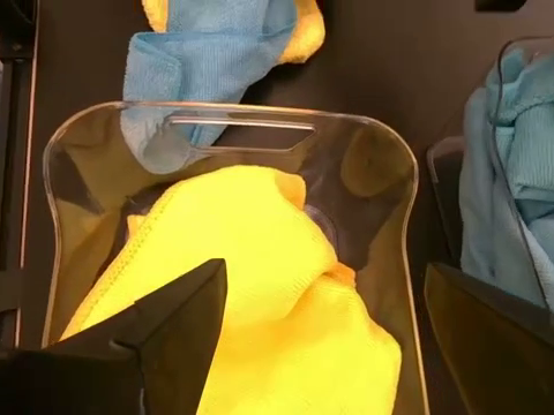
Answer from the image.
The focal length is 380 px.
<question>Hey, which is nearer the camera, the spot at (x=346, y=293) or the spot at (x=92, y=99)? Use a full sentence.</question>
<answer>For the spot at (x=346, y=293) versus the spot at (x=92, y=99), closer to the camera is the spot at (x=346, y=293).</answer>
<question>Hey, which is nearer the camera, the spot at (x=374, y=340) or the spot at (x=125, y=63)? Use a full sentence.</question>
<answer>For the spot at (x=374, y=340) versus the spot at (x=125, y=63), closer to the camera is the spot at (x=374, y=340).</answer>
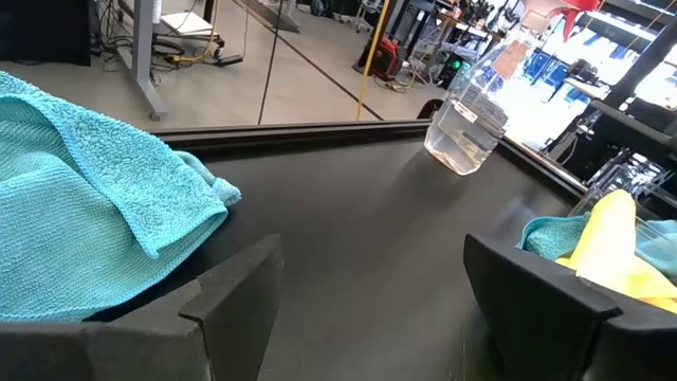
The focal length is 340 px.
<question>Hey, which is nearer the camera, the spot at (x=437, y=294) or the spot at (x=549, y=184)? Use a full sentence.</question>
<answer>For the spot at (x=437, y=294) versus the spot at (x=549, y=184), closer to the camera is the spot at (x=437, y=294).</answer>
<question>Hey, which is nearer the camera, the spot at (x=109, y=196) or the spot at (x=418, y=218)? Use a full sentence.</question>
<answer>For the spot at (x=109, y=196) versus the spot at (x=418, y=218), closer to the camera is the spot at (x=109, y=196).</answer>
